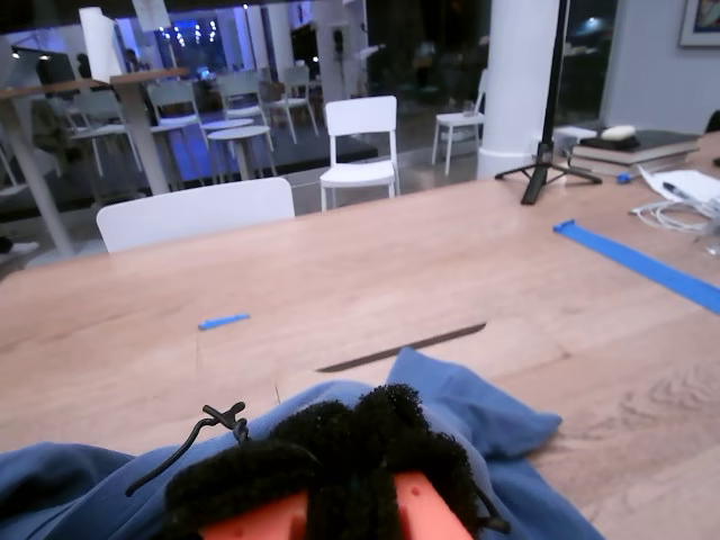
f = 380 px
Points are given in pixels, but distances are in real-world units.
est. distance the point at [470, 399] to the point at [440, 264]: 12.2 in
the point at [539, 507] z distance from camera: 10.6 in
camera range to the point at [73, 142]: 97.2 in
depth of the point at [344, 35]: 111.3 in
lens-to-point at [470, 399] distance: 14.2 in
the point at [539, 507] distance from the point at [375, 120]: 81.0 in
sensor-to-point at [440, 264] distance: 25.1 in
